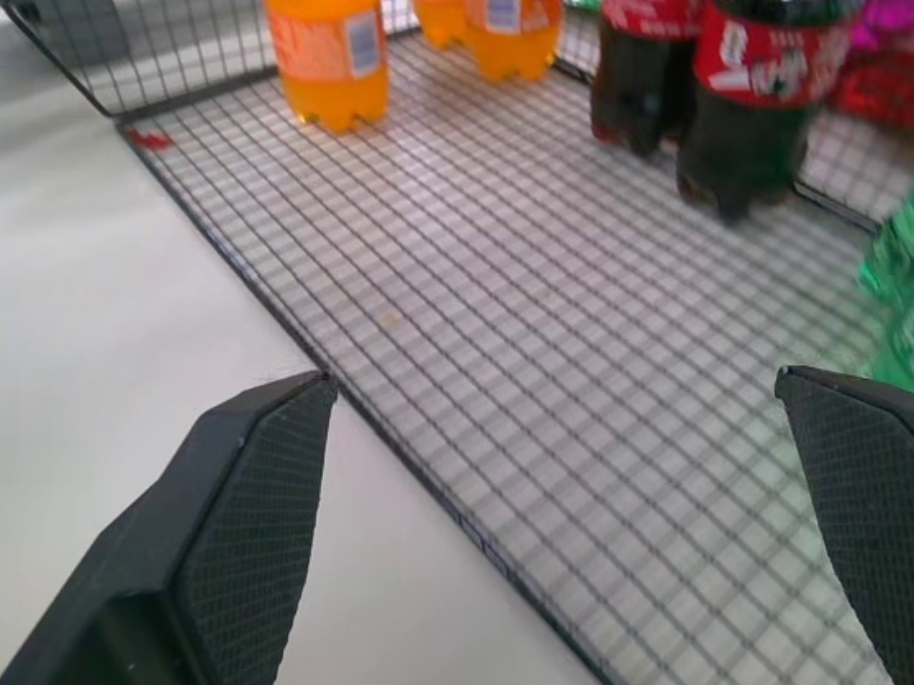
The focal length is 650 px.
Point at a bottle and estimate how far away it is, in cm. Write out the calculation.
Position in the image: (321, 2)
Edge pixels: (276, 49), (384, 38)
Apparent size = √((384 - 276)² + (49 - 38)²) = 109 px
True size ≈ 5.8 cm
Distance from the camera = focal length × true size / apparent size = 650 × 5.8 / 109 = 34.6 cm
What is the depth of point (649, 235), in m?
0.321
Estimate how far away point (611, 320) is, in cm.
28.3
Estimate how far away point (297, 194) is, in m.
0.343
